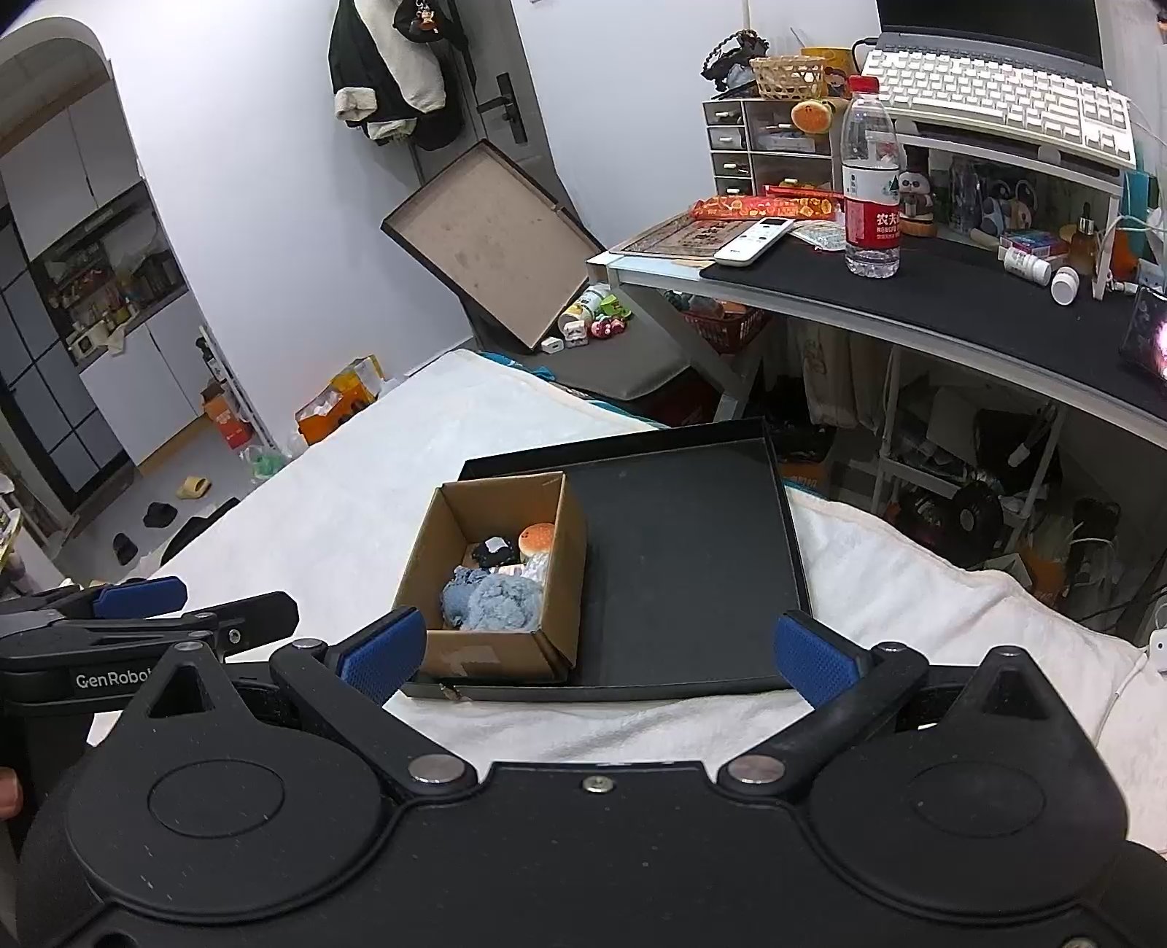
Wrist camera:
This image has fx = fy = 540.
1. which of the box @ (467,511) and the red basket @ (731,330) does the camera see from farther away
The red basket
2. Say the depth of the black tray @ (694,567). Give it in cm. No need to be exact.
57 cm
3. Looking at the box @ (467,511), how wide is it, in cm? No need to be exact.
18 cm
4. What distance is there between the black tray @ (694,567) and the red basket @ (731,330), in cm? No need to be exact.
48 cm
